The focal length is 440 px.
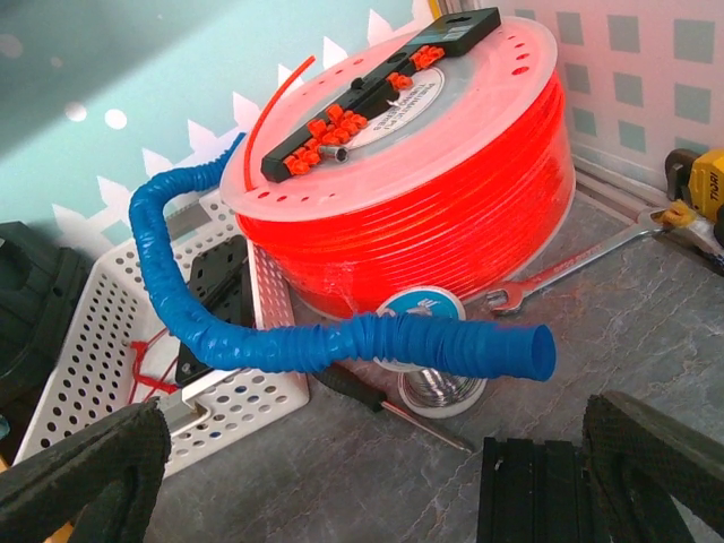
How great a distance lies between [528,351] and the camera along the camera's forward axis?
192 mm

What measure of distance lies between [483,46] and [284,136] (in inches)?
7.73

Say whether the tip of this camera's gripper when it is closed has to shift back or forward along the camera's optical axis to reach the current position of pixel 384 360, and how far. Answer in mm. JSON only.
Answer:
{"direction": "forward", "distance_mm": 167}

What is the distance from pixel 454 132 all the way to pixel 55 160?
0.43 meters

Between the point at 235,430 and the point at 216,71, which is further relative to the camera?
the point at 216,71

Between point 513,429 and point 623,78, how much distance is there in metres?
0.31

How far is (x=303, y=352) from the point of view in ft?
0.79

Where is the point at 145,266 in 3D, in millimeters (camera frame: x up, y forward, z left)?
(3, 368, 180)

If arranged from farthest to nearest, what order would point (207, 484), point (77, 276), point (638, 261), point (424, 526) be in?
1. point (77, 276)
2. point (207, 484)
3. point (638, 261)
4. point (424, 526)

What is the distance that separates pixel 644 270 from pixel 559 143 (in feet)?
0.37

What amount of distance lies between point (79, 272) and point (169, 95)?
0.716 ft

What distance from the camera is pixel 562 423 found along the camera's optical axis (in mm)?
256

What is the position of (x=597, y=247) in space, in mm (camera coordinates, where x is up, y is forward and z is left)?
(17, 328, -179)

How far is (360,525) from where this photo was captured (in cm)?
26.4

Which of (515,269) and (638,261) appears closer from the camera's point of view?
(638,261)

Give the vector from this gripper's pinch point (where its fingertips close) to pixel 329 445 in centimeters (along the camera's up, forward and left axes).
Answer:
(-9.1, 21.5, 2.2)

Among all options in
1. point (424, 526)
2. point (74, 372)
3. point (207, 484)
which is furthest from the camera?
point (74, 372)

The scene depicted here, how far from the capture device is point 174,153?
506 mm

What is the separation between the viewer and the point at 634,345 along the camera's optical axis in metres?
0.27

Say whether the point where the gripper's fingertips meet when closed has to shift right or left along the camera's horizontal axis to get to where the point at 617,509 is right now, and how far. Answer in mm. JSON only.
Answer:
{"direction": "right", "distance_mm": 48}

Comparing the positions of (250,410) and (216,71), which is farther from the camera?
(216,71)

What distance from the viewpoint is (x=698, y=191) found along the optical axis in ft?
1.14

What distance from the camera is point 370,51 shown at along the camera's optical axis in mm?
497

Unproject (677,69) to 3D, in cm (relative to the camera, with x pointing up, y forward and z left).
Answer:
(15.1, 32.8, -24.0)

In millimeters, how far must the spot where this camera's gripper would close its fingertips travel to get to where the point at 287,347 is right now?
153

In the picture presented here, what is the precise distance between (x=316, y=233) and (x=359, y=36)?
318 millimetres

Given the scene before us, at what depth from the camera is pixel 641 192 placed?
0.40 m
